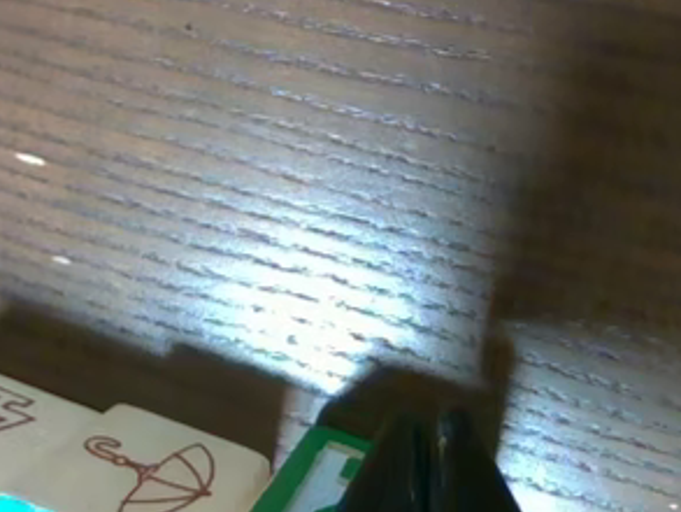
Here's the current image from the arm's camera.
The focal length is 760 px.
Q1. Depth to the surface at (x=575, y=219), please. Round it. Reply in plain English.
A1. It's 0.11m away.

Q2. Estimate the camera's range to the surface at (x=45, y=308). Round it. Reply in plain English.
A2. It's about 0.14m away.

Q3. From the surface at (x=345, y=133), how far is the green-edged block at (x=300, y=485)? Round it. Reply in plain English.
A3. Best guess: 0.05m.

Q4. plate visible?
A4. No

